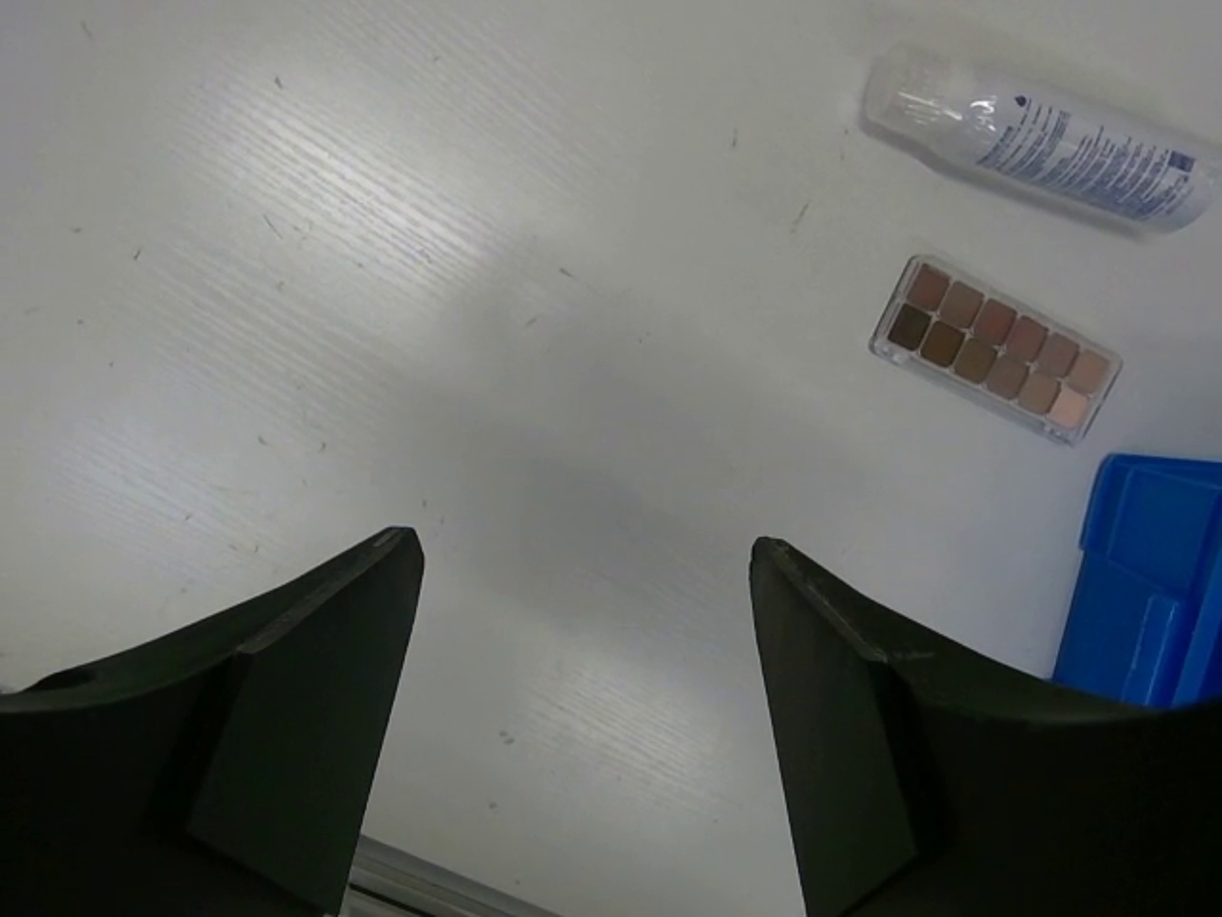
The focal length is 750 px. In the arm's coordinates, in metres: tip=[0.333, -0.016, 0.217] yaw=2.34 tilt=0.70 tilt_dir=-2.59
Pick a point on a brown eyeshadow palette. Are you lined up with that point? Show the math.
Brown eyeshadow palette: pixel (948, 325)
Where the gripper would land if lowered vertically: (518, 414)
Offset right in the picture ≈ 0.209 m
Offset up in the picture ≈ 0.042 m
Picture right, in the arm's axes = (cos(yaw), sin(yaw)) = (cos(2.34), sin(2.34)) = (-0.696, 0.718)
Picture up, in the arm's axes = (-sin(yaw), cos(yaw)) = (-0.718, -0.696)
Move = offset right × picture right + offset up × picture up = 0.209 × (-0.696, 0.718) + 0.042 × (-0.718, -0.696) = (-0.176, 0.121) m
New position = tip + move = (0.333, -0.016) + (-0.176, 0.121) = (0.157, 0.105) m
Distance to move = √((-0.176)² + 0.121²) = 0.214 m
Lined up (within 0.02 m)? 0.214 ≥ 0.02, so no
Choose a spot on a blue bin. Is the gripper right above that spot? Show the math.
Blue bin: pixel (1138, 644)
Where the gripper would land if lowered vertically: (518, 414)
Offset right in the picture ≈ 0.303 m
Offset up in the picture ≈ -0.112 m
Picture right, in the arm's axes = (cos(yaw), sin(yaw)) = (cos(2.34), sin(2.34)) = (-0.696, 0.718)
Picture up, in the arm's axes = (-sin(yaw), cos(yaw)) = (-0.718, -0.696)
Move = offset right × picture right + offset up × picture up = 0.303 × (-0.696, 0.718) + (-0.112) × (-0.718, -0.696) = (-0.130, 0.296) m
New position = tip + move = (0.333, -0.016) + (-0.130, 0.296) = (0.203, 0.280) m
Distance to move = √((-0.130)² + 0.296²) = 0.323 m
Lined up (within 0.02 m)? 0.323 ≥ 0.02, so no
